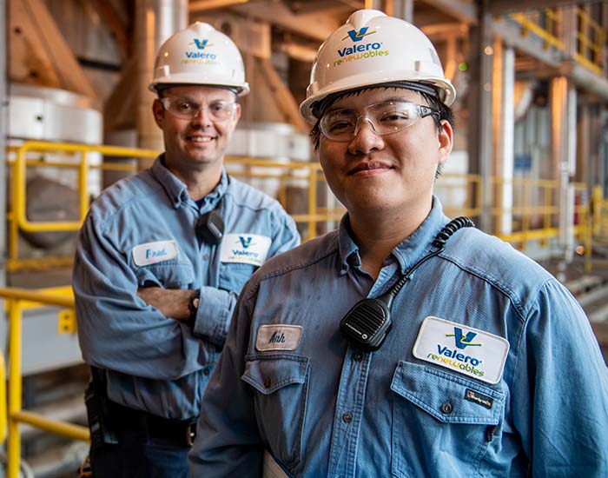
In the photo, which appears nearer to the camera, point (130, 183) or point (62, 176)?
point (130, 183)

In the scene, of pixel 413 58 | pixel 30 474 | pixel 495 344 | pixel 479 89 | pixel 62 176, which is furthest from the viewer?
pixel 479 89

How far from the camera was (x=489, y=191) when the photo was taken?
8.91 m

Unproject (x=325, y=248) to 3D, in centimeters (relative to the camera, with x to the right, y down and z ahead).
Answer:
(5, 2, 139)

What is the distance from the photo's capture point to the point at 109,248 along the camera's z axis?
206cm

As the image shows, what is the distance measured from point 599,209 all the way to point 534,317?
11812 mm

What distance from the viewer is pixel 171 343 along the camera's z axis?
2002 millimetres

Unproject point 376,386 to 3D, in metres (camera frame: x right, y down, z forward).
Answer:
(0.13, 0.27, 1.14)

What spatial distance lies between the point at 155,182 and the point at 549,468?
1.65 meters

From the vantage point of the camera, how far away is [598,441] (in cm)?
105

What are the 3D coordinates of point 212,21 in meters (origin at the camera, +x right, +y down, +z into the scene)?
(-1.32, -3.14, 8.95)

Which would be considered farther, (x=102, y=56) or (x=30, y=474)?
(x=102, y=56)

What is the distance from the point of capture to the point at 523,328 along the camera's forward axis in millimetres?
1083

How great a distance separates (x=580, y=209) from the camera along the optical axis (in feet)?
39.5

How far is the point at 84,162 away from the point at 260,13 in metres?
5.99

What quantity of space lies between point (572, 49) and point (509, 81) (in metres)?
2.60

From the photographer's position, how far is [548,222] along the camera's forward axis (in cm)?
1079

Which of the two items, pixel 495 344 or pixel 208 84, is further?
pixel 208 84

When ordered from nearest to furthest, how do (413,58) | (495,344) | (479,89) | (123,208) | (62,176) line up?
(495,344) → (413,58) → (123,208) → (62,176) → (479,89)

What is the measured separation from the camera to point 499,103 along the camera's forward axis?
10.1 metres

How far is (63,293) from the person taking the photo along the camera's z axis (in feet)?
13.9

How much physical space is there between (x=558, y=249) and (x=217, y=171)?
8.93m

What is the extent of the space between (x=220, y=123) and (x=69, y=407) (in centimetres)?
325
